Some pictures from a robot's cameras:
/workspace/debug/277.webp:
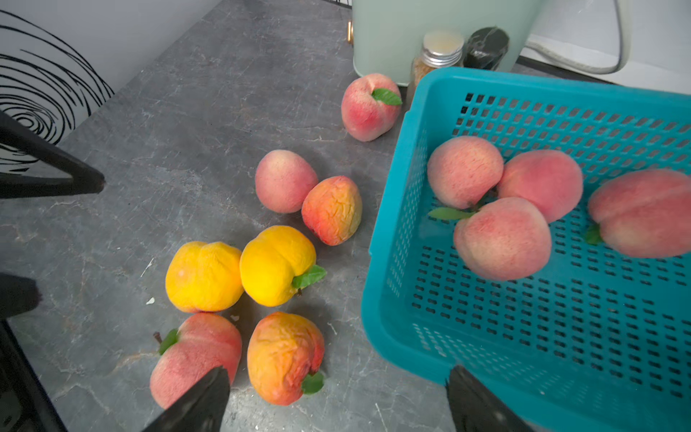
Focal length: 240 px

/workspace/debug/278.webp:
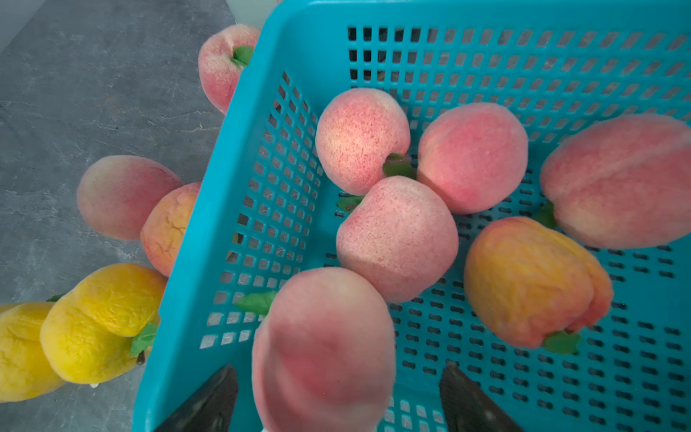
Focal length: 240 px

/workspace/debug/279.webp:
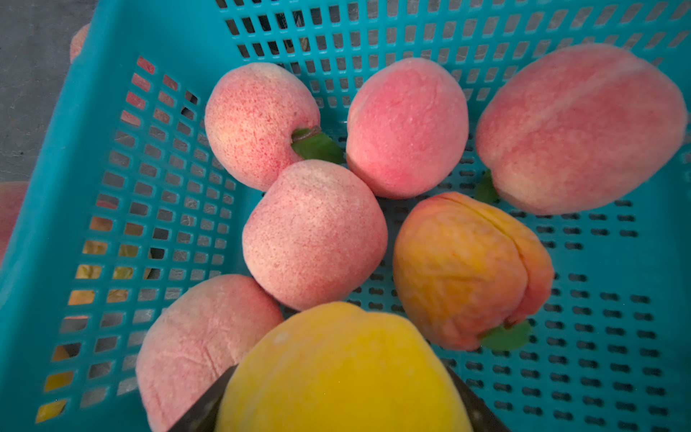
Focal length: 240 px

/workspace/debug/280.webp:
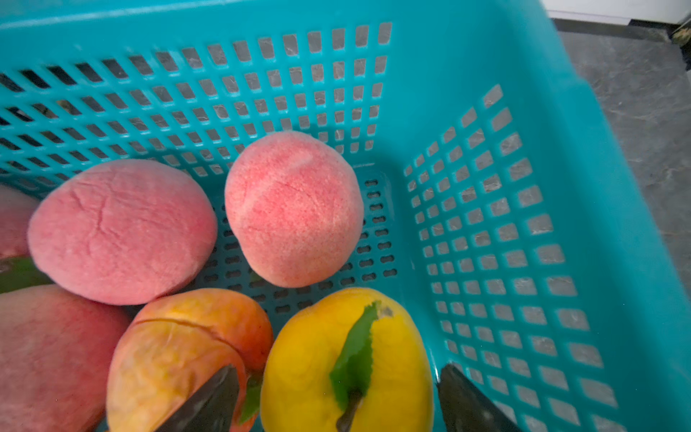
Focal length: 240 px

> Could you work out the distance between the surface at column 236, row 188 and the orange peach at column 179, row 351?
About 0.068 metres
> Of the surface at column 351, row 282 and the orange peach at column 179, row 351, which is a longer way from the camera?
The surface at column 351, row 282
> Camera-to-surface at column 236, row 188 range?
About 0.115 metres
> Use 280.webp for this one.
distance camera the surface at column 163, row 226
About 0.114 metres
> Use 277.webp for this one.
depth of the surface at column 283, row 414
About 0.245 metres
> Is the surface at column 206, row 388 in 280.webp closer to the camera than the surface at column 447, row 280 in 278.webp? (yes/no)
Yes
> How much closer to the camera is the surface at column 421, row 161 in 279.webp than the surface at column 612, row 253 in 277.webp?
0.138 metres
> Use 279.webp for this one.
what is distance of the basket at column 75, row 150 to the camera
About 0.107 metres
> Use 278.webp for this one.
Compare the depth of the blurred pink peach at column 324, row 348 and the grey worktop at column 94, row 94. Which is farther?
The grey worktop
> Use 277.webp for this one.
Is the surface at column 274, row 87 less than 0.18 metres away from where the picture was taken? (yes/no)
No
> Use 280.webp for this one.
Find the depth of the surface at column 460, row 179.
About 0.127 metres
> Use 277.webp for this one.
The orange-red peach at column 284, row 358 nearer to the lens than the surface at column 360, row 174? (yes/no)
Yes
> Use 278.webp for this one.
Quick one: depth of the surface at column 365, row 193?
About 0.179 metres
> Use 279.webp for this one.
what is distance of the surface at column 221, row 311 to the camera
About 0.113 metres
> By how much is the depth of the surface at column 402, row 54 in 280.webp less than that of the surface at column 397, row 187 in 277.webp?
0.090 metres
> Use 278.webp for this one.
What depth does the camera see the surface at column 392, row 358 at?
About 0.109 metres
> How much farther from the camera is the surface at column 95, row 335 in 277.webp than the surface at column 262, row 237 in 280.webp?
0.190 metres
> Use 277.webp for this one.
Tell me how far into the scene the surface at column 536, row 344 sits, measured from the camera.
About 0.239 metres
